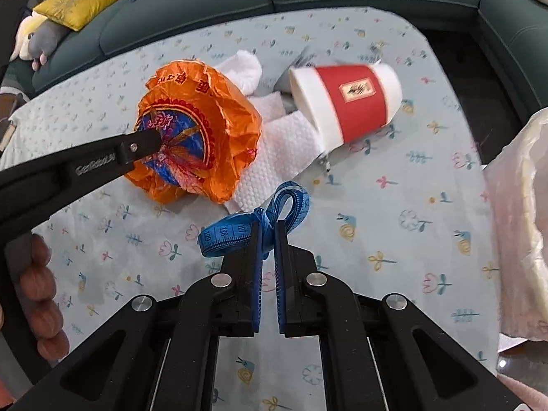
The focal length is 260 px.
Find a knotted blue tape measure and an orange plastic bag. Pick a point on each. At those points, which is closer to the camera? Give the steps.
Knotted blue tape measure: at (229, 235), depth ~ 12.8 cm
Orange plastic bag: at (208, 126), depth ~ 18.1 cm
Depths: 12.8 < 18.1
Closer to the camera: knotted blue tape measure
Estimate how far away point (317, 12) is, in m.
0.34
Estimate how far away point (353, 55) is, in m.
0.27
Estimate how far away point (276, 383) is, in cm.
13.5
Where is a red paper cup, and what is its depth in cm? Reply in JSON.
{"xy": [346, 102], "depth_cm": 19.2}
